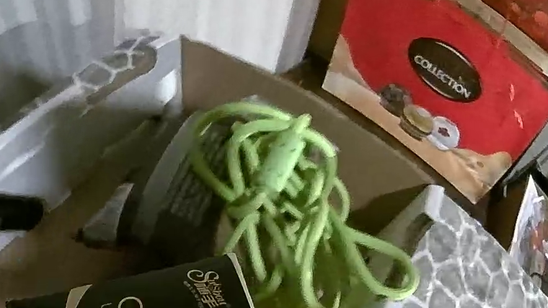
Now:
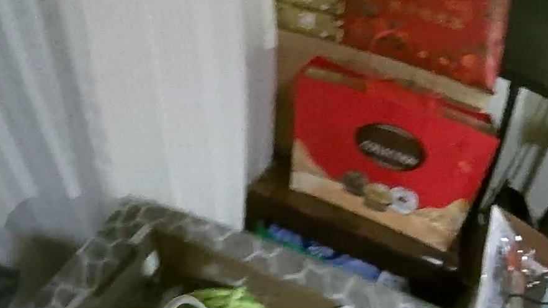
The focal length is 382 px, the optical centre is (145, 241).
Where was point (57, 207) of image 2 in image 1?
[56, 38]
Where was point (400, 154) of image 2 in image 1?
[454, 81]
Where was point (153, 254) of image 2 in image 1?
[174, 73]
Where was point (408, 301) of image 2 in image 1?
[471, 223]
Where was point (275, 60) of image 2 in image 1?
out of view
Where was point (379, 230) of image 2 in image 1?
[410, 158]
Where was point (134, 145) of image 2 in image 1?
out of view
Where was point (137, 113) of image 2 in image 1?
out of view
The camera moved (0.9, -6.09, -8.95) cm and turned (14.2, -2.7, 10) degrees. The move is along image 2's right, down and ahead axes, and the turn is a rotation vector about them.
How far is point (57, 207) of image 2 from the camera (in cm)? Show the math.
In image 1: (56, 38)
Lens distortion: too large to triangulate
Depth by eye: about 49.0 cm
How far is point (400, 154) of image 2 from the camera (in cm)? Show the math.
In image 1: (454, 81)
Lens distortion: too large to triangulate
Depth by eye: about 46.6 cm
